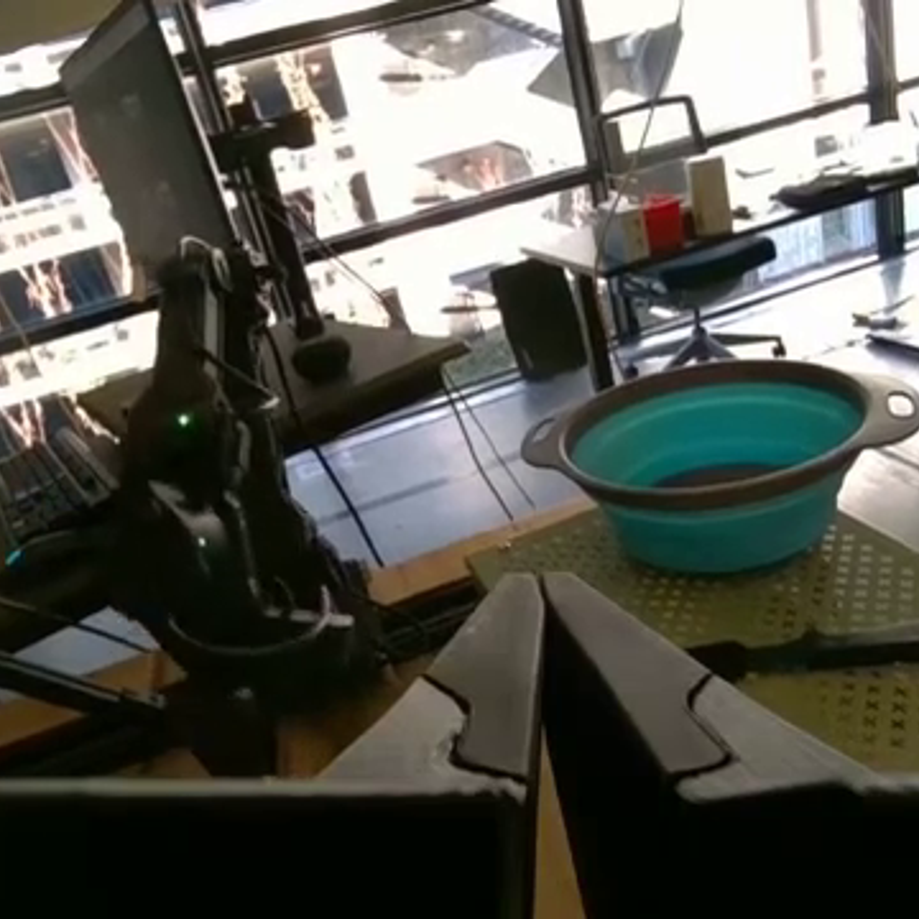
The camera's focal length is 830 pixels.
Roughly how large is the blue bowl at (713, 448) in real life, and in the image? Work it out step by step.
True size ~ 17.5 cm
Edge pixels: (586, 490), (904, 437)
Apparent size = sqrt((904 - 586)**2 + (490 - 437)**2) = 322 px
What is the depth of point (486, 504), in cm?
295.8
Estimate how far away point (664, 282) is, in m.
3.119
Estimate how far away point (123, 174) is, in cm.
127.4
